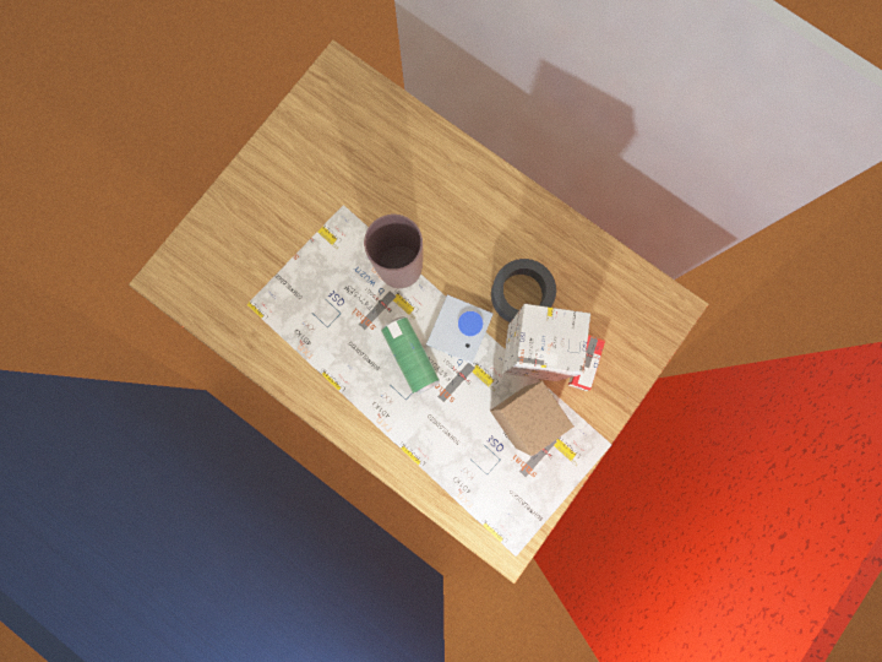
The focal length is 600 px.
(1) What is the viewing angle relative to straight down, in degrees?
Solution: 8
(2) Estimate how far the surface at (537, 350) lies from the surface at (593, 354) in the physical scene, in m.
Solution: 0.218
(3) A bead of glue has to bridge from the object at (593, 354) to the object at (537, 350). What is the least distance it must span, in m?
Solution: 0.022
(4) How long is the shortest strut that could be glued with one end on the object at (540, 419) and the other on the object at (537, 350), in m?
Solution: 0.018
